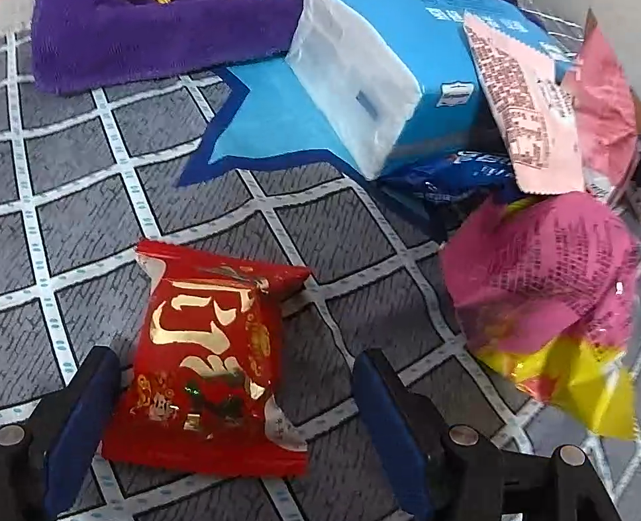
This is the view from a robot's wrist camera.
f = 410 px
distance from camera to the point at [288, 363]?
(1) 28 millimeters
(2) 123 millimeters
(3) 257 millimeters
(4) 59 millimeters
(2) 123 millimeters
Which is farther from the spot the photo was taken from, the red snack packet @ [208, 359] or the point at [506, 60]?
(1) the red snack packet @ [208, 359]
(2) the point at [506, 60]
(2) the point at [506, 60]
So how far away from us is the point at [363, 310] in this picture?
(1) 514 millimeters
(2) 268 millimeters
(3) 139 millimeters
(3) 139 millimeters
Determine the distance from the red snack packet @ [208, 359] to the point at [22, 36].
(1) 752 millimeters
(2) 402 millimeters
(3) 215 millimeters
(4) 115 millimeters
(3) 215 millimeters
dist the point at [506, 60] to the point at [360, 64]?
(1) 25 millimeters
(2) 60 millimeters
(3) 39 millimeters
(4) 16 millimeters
(2) 60 millimeters
